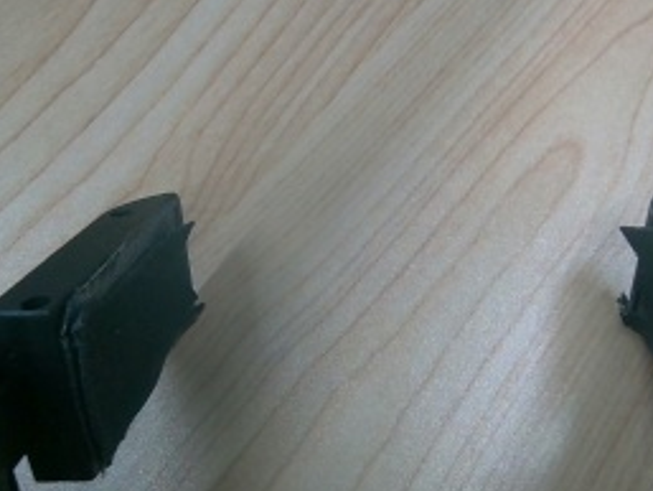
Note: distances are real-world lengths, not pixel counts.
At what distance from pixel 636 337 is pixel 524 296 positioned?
2.2cm

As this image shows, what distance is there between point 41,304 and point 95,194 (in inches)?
2.19

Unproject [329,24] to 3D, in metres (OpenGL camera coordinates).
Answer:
(0.001, 0.053, -0.132)

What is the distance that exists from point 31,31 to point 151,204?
0.075m

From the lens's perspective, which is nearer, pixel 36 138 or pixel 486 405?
pixel 486 405

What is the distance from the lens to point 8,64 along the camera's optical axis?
0.132 metres

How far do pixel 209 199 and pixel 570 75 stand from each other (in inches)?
3.39

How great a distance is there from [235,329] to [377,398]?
30mm

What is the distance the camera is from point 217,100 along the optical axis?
0.126 m

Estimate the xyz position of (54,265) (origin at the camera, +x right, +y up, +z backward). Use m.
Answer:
(-0.035, -0.003, -0.074)

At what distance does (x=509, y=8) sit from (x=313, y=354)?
96 mm

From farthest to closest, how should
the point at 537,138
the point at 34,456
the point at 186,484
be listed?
the point at 537,138 > the point at 186,484 > the point at 34,456

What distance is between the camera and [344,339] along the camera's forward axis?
0.104 metres

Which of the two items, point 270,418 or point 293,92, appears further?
point 293,92

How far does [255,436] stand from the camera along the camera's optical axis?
9.9cm

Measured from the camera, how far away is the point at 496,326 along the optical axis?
103 millimetres

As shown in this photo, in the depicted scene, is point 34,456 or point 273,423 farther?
point 273,423

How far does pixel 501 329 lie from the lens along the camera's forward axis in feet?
0.336

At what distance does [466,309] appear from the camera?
0.104m

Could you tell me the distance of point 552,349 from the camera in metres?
0.101

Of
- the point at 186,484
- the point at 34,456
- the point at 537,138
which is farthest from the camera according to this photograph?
the point at 537,138

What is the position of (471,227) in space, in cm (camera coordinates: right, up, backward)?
(3.0, 0.4, -11.1)

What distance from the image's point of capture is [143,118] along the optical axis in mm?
125
